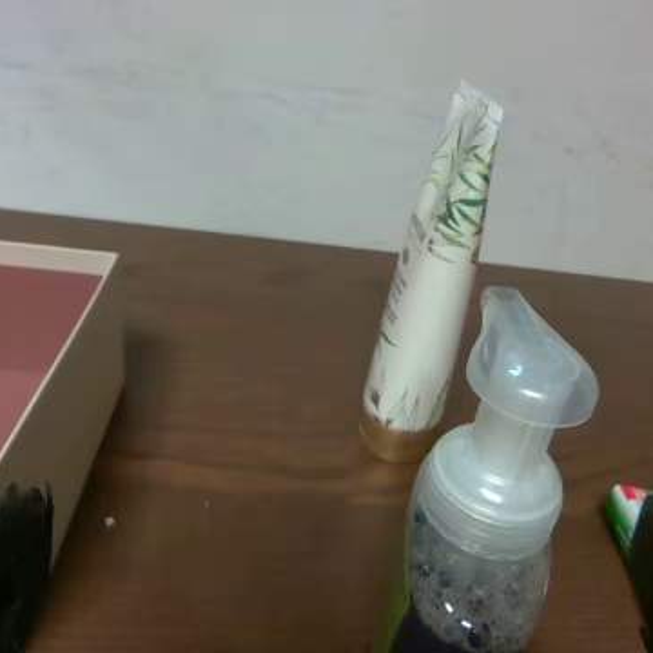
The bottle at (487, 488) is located 8.4 cm from the end effector's fingertips.
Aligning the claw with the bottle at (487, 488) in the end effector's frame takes 4.1 cm right and 4.0 cm down.
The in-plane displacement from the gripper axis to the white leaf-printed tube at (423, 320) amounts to 4.2 cm right and 5.3 cm down.
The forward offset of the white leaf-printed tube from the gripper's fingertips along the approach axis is 20.5 cm.
